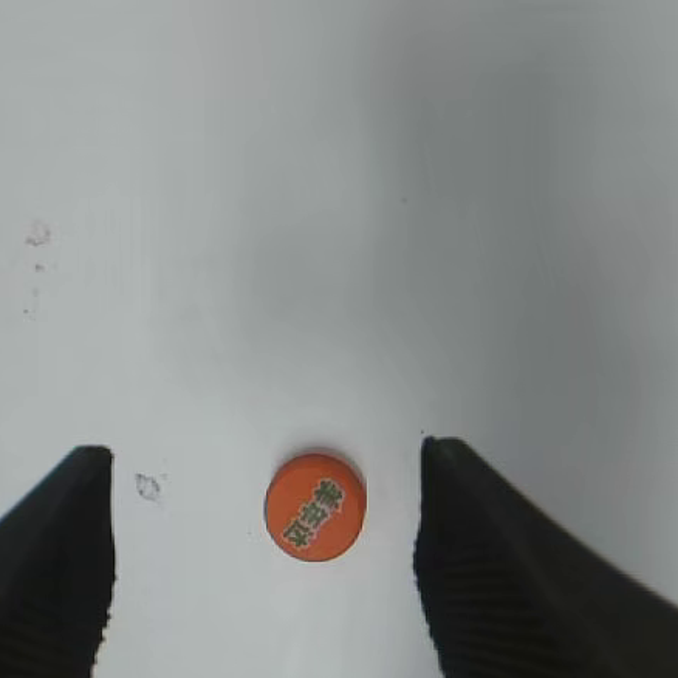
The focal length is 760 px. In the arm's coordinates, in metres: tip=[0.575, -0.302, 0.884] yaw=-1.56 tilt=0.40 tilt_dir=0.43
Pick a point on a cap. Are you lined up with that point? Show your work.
Cap: at (313, 505)
Spot straight below the gripper: (318, 406)
Error right in the image ≈ 0.000 m
Error up in the image ≈ -0.026 m
Image right, in the arm's axes = (cos(yaw), sin(yaw)) = (cos(-1.56), sin(-1.56)) = (0.011, -1.000)
Image up, in the arm's axes = (-sin(yaw), cos(yaw)) = (1.000, 0.011)
Move = error right * image right + error up * image up = 0.000 * (0.011, -1.000) + (-0.026) * (1.000, 0.011) = (-0.026, 0.000) m
Goal = tip + move = (0.575, -0.302) + (-0.026, 0.000) = (0.549, -0.302) m
Distance to move = sqrt((-0.026)^2 + 0.000^2) = 0.026 m
Lined up (within 0.02 m)? 0.026 >= 0.02, so no
